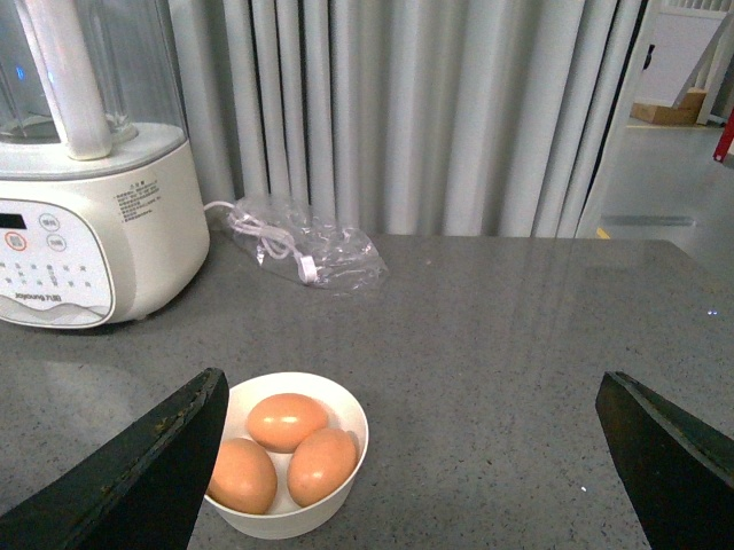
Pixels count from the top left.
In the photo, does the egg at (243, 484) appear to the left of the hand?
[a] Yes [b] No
[a] Yes
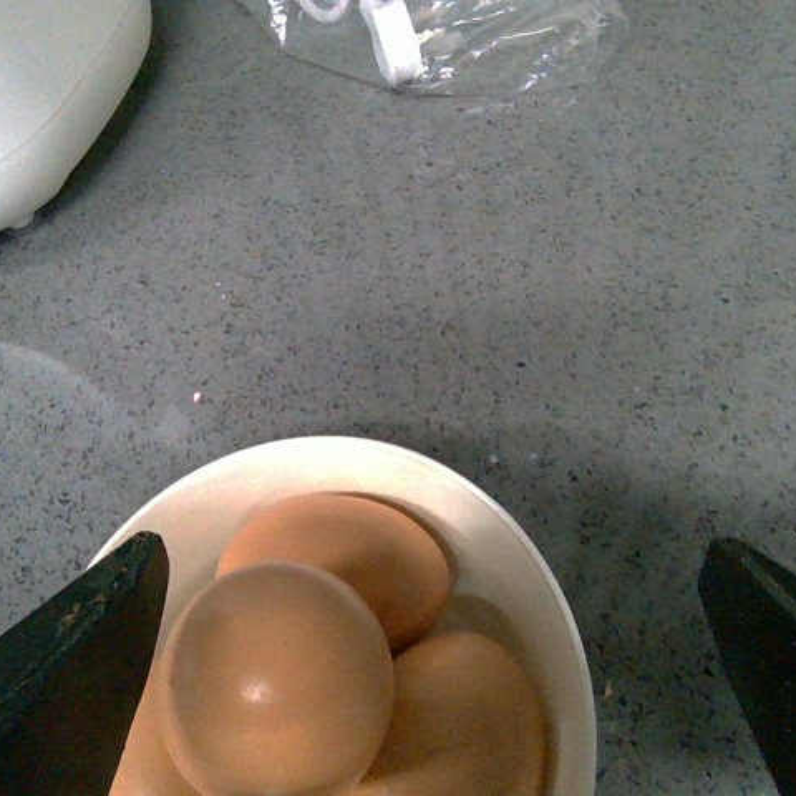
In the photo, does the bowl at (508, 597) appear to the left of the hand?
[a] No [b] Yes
[a] No
